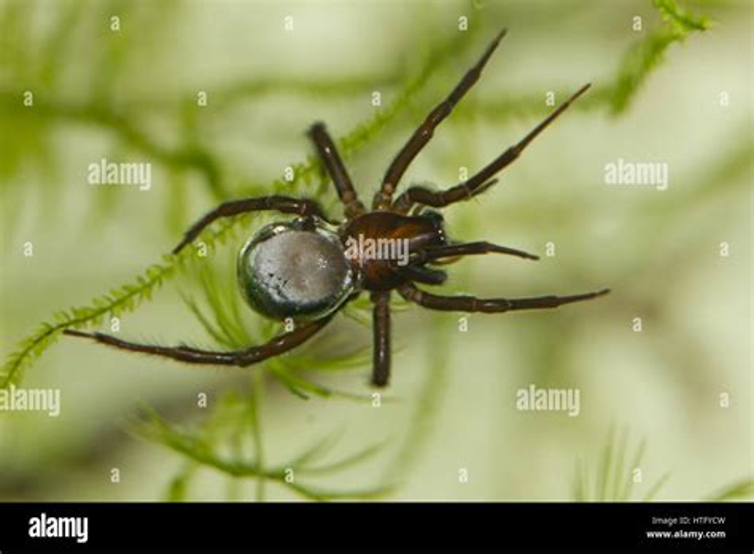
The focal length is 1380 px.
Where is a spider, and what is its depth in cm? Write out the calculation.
Location: (342, 269)
Opposite edges: (66, 331), (586, 88)
Apparent span = √((586 − 66)² + (331 − 88)²) = 574 px
Real span ≈ 4.1 cm
Distance from the camera = focal length × real span ÷ apparent span = 1380 × 4.1 ÷ 574 = 9.9 cm
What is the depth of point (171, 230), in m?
0.108
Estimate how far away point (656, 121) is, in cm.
10.8
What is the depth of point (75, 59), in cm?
10.9
